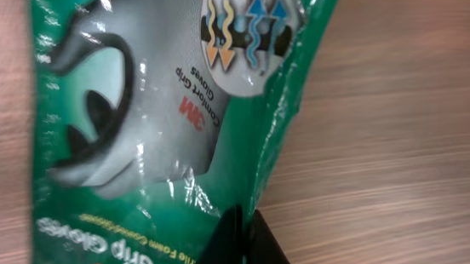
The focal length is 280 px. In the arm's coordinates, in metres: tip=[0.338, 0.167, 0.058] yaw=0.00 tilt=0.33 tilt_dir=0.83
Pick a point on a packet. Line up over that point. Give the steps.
Packet: at (175, 48)
Going straight down, the gripper lands at: (217, 161)
Error right in the picture ≈ -0.020 m
Error up in the picture ≈ 0.062 m
Picture right, in the arm's axes = (cos(yaw), sin(yaw)) = (cos(0.00), sin(0.00)) = (1.000, 0.000)
Picture up, in the arm's axes = (-sin(yaw), cos(yaw)) = (0.000, 1.000)
Move = error right × picture right + error up × picture up = -0.020 × (1.000, 0.000) + 0.062 × (0.000, 1.000) = (-0.020, 0.062) m
Goal = tip + move = (0.338, 0.167) + (-0.020, 0.062) = (0.318, 0.229) m
Length of the move = √((-0.020)² + 0.062²) = 0.065 m
Lined up to begin with (within 0.02 m)? 0.065 ≥ 0.02, so no
